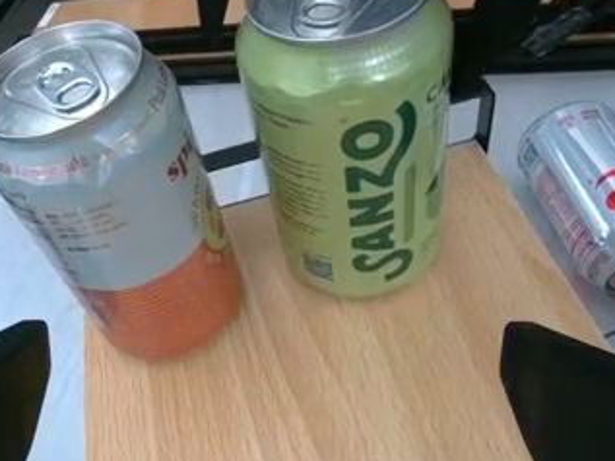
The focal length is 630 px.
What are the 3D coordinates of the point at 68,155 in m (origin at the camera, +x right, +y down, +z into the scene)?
(-0.065, -0.021, 0.165)

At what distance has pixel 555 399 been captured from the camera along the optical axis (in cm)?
9.7

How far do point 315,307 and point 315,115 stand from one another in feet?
0.332

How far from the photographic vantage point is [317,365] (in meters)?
0.245

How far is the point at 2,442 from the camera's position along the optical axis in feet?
0.272

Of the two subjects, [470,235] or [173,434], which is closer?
[173,434]

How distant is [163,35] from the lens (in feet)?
2.122

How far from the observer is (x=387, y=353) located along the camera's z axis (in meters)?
0.245

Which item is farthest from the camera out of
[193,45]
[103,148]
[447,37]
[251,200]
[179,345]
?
[193,45]

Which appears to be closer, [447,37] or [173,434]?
[447,37]

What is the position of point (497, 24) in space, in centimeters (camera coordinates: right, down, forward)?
(5.4, -5.9, 19.1)

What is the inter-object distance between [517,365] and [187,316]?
0.484ft

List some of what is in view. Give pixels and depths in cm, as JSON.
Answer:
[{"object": "silver-and-orange can", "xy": [103, 190], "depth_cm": 17.3}, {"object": "green can", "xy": [342, 134], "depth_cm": 18.8}]

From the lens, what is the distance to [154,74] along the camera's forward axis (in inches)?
7.14

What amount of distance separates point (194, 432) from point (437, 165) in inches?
5.17

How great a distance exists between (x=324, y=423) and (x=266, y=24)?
14.0 centimetres

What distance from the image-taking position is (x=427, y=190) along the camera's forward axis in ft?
0.749

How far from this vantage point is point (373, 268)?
9.50 inches
